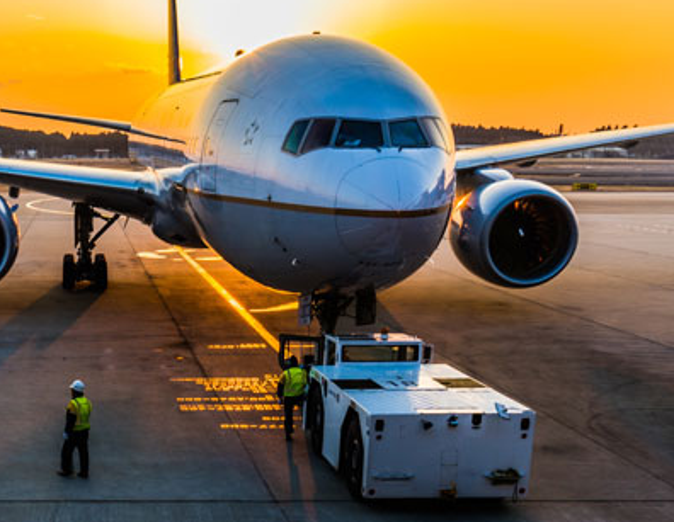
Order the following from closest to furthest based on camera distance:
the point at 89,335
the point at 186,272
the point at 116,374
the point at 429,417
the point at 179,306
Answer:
1. the point at 429,417
2. the point at 116,374
3. the point at 89,335
4. the point at 179,306
5. the point at 186,272

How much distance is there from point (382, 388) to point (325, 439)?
1.01 metres

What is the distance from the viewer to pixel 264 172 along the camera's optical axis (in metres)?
14.5

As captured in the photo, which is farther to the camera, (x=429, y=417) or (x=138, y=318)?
(x=138, y=318)

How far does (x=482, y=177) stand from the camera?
842 inches

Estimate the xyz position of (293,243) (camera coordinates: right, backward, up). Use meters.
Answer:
(-0.64, -14.03, 0.25)

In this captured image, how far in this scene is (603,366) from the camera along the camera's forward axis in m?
18.9

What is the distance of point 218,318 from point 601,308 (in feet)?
33.2

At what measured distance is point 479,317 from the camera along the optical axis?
23763mm

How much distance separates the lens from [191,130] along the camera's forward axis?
1890 cm

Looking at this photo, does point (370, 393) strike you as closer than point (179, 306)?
Yes

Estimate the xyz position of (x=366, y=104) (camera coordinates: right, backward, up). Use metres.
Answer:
(0.42, -13.75, 2.25)

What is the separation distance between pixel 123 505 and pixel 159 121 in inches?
599

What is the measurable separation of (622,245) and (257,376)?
2743cm

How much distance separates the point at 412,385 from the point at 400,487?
178cm

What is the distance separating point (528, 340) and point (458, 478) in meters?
10.1

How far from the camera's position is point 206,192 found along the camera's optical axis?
55.5 ft

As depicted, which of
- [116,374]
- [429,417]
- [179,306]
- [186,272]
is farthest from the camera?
[186,272]

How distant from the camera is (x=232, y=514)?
35.3 ft

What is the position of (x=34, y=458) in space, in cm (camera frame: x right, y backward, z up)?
(-398, -1237, -261)

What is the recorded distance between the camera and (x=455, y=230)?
65.4 feet

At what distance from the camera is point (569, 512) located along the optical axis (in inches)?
447

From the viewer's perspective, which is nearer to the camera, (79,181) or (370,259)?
(370,259)
